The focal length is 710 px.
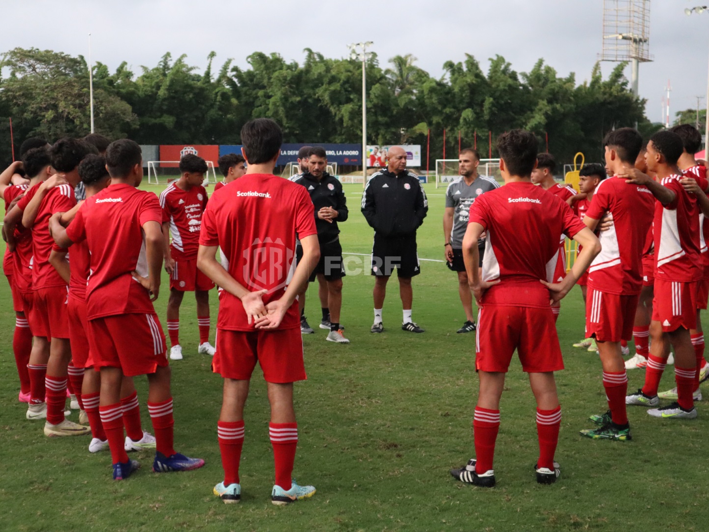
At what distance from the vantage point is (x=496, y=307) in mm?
3990

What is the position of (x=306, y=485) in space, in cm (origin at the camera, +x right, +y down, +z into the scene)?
(-27, 126, 405)

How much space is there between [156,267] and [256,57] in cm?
6438

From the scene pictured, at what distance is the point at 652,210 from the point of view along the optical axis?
16.0 ft

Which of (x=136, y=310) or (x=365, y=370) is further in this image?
(x=365, y=370)

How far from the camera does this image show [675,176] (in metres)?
5.05

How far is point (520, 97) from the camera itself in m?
60.2

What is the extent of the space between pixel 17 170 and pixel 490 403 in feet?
14.2

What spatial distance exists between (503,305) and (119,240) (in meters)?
2.21

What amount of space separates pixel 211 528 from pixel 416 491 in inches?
45.5

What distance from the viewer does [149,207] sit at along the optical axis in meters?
4.06

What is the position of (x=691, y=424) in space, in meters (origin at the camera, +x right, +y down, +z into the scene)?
(2.43, 1.14, 5.11)

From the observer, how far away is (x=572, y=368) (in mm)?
6567

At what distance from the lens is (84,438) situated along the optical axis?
489 centimetres

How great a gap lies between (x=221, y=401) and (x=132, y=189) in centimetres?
216

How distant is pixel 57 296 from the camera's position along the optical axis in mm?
4948

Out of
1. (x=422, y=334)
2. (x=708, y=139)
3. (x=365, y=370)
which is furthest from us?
(x=708, y=139)

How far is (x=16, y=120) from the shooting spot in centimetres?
5188

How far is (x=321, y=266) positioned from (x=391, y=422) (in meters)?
3.13

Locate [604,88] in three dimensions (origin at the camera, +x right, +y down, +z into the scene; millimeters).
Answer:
(22338, -15830, 63273)

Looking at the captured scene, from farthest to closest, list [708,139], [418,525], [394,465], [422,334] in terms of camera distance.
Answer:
[708,139], [422,334], [394,465], [418,525]
